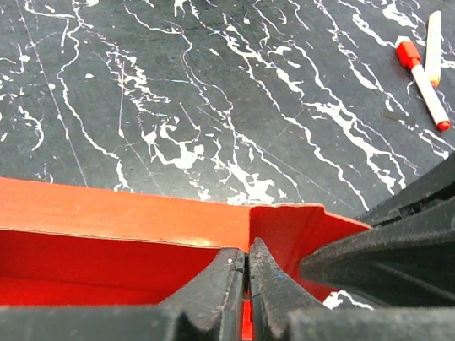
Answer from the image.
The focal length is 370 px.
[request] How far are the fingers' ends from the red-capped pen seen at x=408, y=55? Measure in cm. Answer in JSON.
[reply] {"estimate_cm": 28.4}
